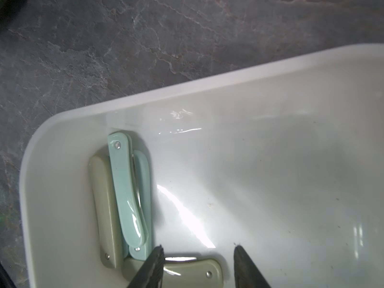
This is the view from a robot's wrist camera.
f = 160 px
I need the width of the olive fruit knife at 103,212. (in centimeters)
2.1 centimeters

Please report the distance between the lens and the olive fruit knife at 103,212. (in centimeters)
14.8 centimeters

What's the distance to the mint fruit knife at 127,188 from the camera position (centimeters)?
14.2 centimeters

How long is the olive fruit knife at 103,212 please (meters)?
0.100 meters

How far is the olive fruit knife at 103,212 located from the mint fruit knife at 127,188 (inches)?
1.3 inches

